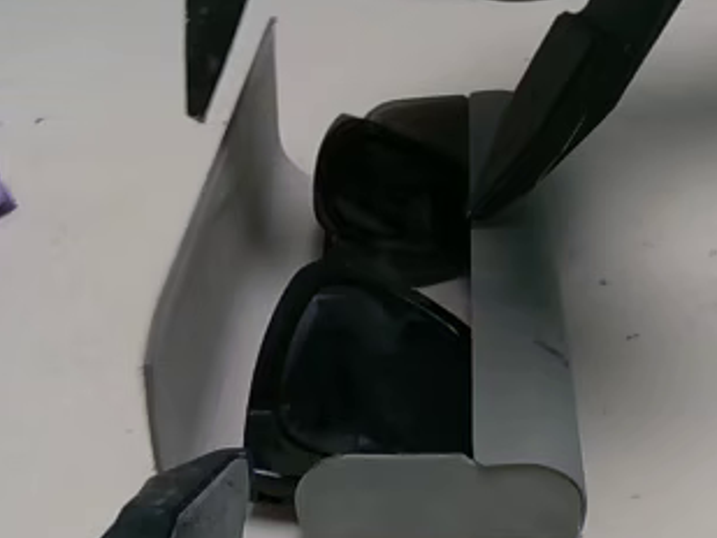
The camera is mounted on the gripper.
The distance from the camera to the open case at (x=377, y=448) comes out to 182 millimeters.
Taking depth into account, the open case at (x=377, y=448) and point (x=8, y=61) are 325 millimeters apart.
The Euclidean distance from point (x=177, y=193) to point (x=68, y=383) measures 92 millimeters.
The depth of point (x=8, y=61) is 433 millimeters.
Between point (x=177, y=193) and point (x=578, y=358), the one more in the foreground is point (x=578, y=358).
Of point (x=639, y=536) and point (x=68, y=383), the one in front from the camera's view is point (x=639, y=536).
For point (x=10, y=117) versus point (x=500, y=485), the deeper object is point (x=10, y=117).
